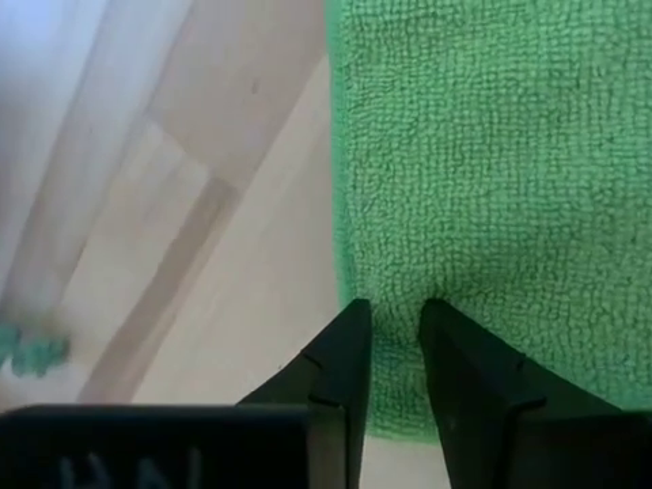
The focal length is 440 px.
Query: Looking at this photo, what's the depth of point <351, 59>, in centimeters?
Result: 11.0 cm.
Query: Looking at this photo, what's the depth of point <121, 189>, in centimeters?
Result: 15.3 cm.
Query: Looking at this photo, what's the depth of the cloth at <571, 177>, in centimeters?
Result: 8.9 cm.
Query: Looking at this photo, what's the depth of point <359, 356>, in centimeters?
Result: 7.5 cm.
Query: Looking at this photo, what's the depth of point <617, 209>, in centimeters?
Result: 8.6 cm.
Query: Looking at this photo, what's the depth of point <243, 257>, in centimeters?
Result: 13.2 cm.
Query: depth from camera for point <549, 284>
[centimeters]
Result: 9.4 cm.
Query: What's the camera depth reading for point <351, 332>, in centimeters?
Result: 8.3 cm.
